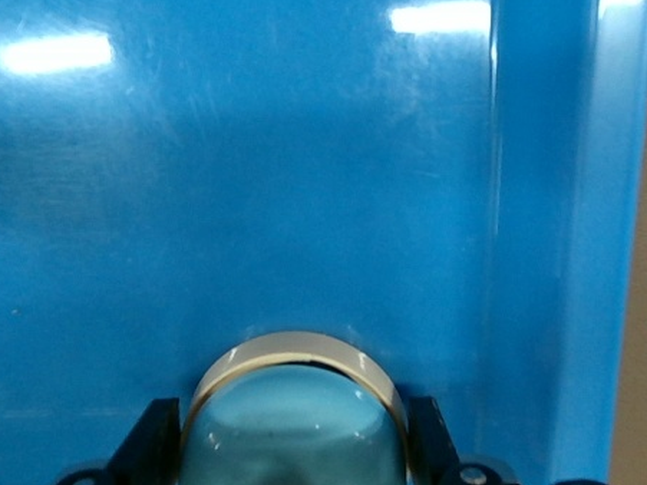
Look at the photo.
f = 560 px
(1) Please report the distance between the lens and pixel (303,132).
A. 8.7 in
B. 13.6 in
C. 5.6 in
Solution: C. 5.6 in
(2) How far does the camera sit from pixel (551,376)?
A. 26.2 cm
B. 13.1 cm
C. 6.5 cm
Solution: B. 13.1 cm
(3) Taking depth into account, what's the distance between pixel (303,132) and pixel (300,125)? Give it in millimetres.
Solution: 2 mm
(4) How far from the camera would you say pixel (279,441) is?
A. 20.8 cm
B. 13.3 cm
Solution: B. 13.3 cm
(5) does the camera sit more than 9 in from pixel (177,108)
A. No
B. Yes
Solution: A. No
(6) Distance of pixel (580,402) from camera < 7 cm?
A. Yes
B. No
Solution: B. No
